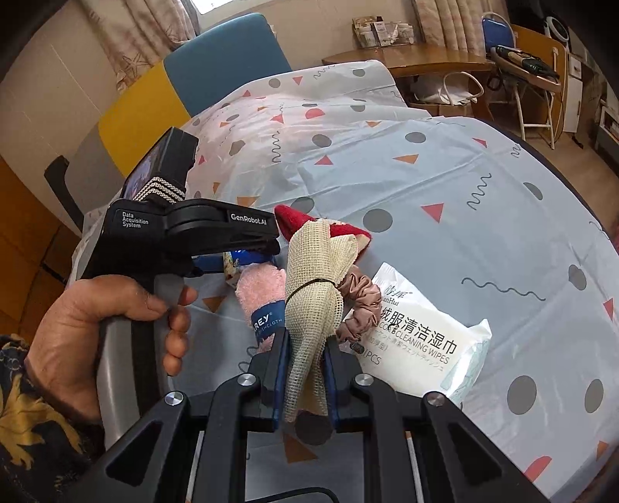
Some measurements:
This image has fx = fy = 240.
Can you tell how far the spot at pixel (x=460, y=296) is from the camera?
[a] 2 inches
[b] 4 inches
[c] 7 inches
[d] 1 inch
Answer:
[c] 7 inches
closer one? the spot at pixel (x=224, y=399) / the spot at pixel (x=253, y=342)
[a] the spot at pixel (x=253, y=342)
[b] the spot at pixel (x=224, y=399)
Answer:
[b] the spot at pixel (x=224, y=399)
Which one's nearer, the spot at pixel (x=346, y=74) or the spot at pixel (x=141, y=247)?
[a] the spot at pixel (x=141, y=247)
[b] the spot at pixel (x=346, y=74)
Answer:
[a] the spot at pixel (x=141, y=247)
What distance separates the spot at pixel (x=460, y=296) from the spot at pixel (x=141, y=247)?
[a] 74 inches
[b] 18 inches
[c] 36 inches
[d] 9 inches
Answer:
[d] 9 inches
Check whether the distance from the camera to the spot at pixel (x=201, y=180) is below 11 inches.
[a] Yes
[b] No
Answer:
[b] No
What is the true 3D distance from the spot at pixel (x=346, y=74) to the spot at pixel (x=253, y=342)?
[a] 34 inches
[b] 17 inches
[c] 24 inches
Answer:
[c] 24 inches
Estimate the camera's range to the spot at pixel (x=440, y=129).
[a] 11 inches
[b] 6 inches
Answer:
[a] 11 inches
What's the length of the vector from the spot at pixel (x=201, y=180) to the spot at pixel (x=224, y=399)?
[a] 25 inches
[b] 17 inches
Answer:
[b] 17 inches
